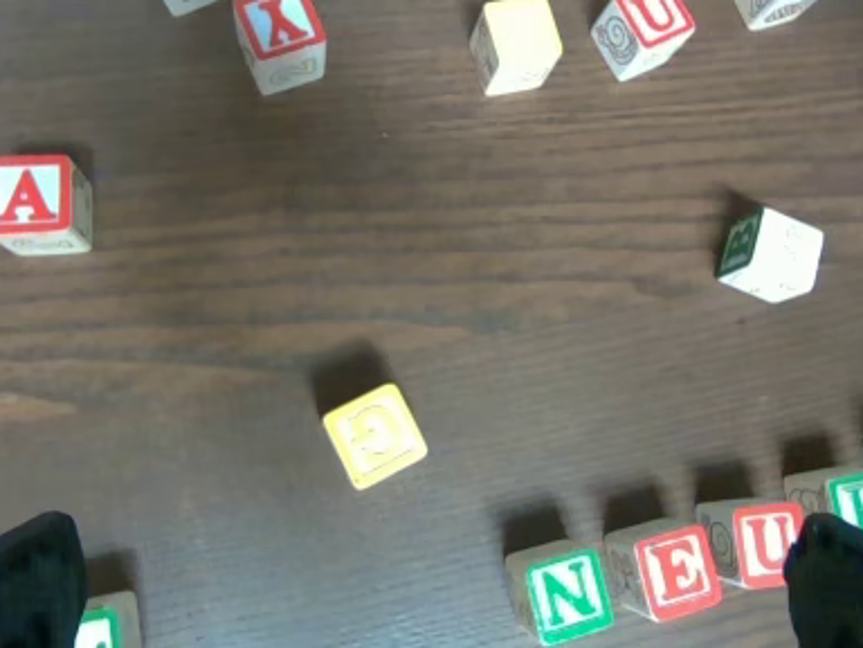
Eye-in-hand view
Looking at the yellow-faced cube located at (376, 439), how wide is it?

Approx. 3.0 cm

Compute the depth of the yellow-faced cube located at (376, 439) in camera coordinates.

Approx. 27.1 cm

